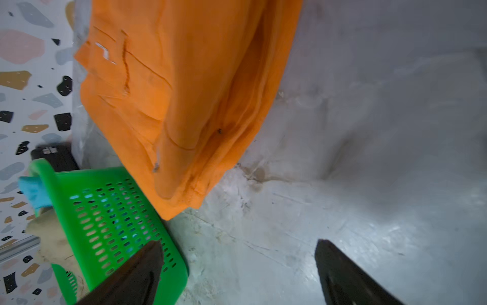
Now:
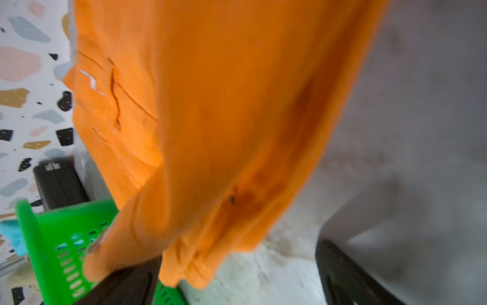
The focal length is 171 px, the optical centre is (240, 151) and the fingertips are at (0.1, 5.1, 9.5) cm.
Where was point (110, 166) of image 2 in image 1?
[116, 130]
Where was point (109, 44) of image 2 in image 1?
[122, 19]
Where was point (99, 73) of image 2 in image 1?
[112, 45]
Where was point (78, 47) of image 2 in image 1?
[93, 24]
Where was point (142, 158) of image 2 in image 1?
[148, 113]
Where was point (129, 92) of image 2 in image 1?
[139, 57]
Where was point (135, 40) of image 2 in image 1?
[148, 10]
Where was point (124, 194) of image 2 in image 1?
[130, 152]
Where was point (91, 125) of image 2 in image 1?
[100, 94]
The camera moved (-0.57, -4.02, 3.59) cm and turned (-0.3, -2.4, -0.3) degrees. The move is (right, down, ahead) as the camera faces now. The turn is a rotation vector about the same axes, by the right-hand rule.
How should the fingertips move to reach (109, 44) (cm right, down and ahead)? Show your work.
In image 1: (122, 19)
Lens distortion: small
Without the rotation = (122, 19) rotated by (0.3, 2.4, 0.3) degrees = (133, 21)
Shift in x = 133 - 109 = 24 px
Pixels from centre = 133 - 240 = -107 px
Depth = (focal length * move right - pixels from centre * move ahead) / shift = (171 * (-0.57) - (-107) * 3.59) / 24 = (-97.47 - (-384.13)) / 24 = 286.66 / 24 = 11.9 cm
Right of the camera ≈ -9.1 cm
Down from the camera ≈ -7.0 cm
Offset = (right, down, depth) - fingertips = (-9.1, -7.0, 11.9) - (0.1, 5.1, 9.5) = (-9.2, -12.1, 2.4) cm
Is that point where the fingertips would close? no
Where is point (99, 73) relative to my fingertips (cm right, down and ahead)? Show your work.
In image 1: (112, 45)
Lens distortion: small, but non-square pixels can throw off triangulation
Estimated depth ≈ 13.3 cm
Right of the camera ≈ -11.0 cm
Down from the camera ≈ -5.7 cm
Offset = (right, down, depth) - fingertips = (-11.0, -5.7, 13.3) - (0.1, 5.1, 9.5) = (-11.1, -10.8, 3.8) cm
Is that point where the fingertips would close? no
